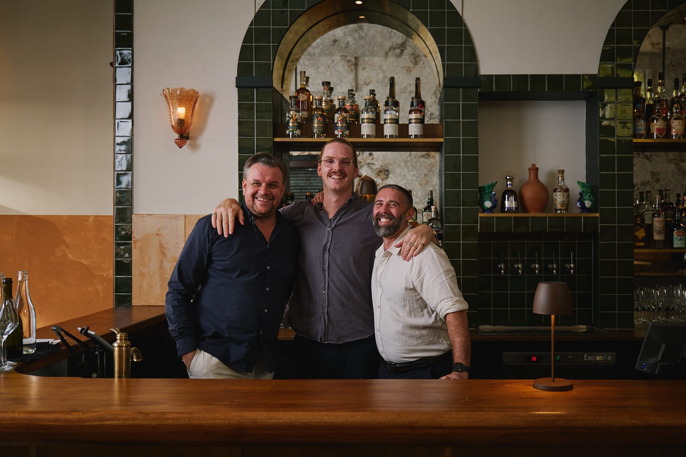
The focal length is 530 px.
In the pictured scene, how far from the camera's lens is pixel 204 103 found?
12.0 feet

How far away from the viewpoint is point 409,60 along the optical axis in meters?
4.48

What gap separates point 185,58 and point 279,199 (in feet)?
5.69

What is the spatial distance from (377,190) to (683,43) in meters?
2.68

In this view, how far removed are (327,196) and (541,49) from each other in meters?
2.00

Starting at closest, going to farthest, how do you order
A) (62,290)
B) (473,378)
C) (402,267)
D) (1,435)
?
(1,435), (402,267), (473,378), (62,290)

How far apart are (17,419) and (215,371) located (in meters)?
1.04

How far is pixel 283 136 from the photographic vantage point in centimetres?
372

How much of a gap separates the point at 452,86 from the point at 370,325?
187 centimetres

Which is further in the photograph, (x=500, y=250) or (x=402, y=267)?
(x=500, y=250)

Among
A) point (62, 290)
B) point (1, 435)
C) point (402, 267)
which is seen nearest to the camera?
point (1, 435)

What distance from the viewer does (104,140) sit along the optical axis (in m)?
4.59

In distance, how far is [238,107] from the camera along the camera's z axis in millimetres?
3641

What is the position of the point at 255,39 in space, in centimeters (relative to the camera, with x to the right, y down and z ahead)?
(-59, -130, 364)

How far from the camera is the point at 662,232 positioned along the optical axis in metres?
3.75

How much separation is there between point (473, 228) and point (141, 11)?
2732 millimetres

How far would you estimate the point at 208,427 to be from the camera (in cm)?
136

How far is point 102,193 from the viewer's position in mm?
4508

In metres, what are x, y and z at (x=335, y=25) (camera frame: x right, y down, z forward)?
(-0.06, -1.51, 3.96)

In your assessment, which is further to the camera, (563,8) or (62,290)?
(62,290)

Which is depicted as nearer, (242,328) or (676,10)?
(242,328)

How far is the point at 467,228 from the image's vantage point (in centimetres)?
362

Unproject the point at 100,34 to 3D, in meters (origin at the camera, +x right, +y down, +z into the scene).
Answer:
(-2.10, -1.68, 4.62)
